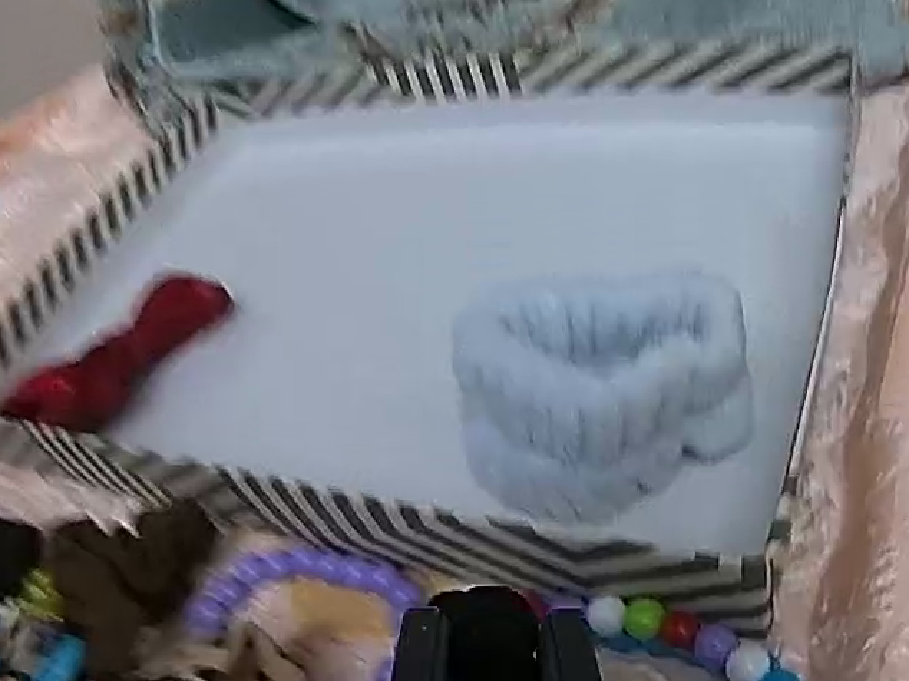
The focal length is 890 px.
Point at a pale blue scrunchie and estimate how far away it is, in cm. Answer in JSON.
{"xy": [589, 383], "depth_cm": 20.4}
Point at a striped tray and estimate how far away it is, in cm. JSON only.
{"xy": [502, 551], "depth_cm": 20.6}
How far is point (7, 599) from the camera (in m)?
0.258
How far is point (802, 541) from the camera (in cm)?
20.8
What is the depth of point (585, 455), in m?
0.211
